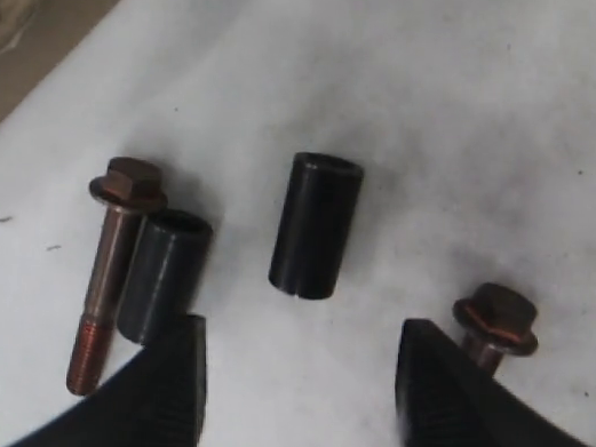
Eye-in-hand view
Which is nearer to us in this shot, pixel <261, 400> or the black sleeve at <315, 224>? black sleeve at <315, 224>
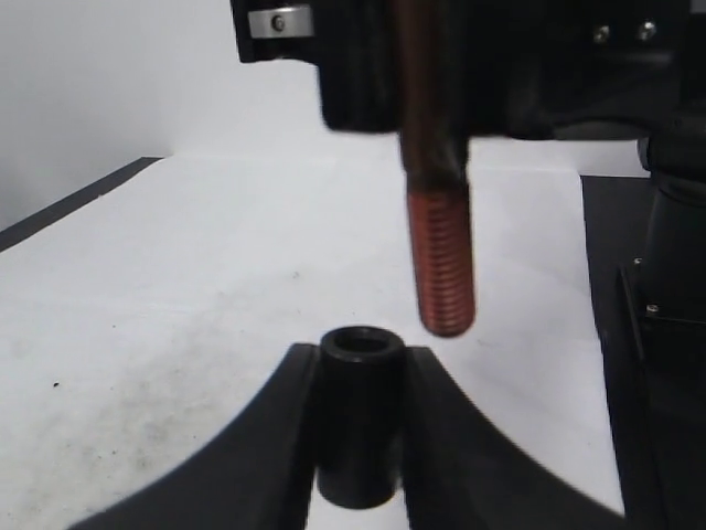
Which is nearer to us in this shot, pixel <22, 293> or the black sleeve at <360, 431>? black sleeve at <360, 431>
